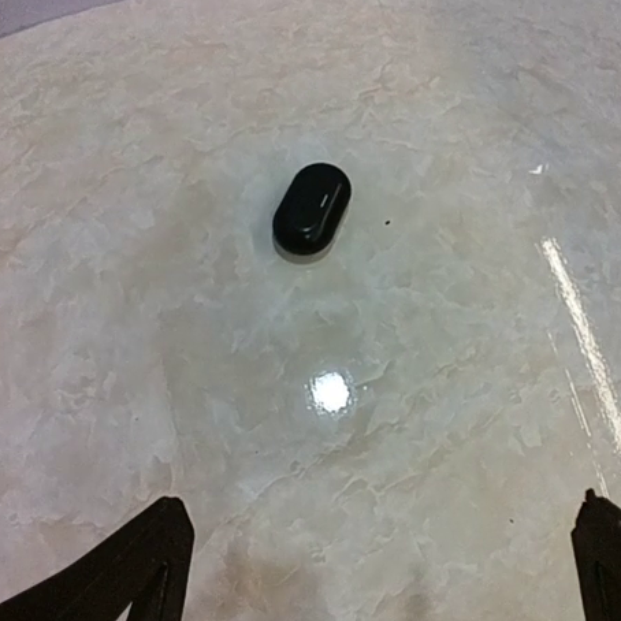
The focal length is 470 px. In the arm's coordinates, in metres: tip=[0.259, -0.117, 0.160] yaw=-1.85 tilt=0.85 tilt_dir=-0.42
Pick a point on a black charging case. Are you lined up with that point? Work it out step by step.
Black charging case: at (309, 212)
Spot straight below the gripper: (334, 501)
Gap right in the image ≈ -0.023 m
Gap up in the image ≈ 0.166 m
Image right, in the arm's axes = (cos(yaw), sin(yaw)) = (cos(-1.85), sin(-1.85)) = (-0.276, -0.961)
Image up, in the arm's axes = (-sin(yaw), cos(yaw)) = (0.961, -0.276)
Move = gap right × image right + gap up × image up = -0.023 × (-0.276, -0.961) + 0.166 × (0.961, -0.276) = (0.166, -0.024) m
New position = tip + move = (0.259, -0.117) + (0.166, -0.024) = (0.425, -0.141) m
Distance to move = √(0.166² + (-0.024)²) = 0.168 m
Lined up (within 0.02 m)? 0.168 ≥ 0.02, so no
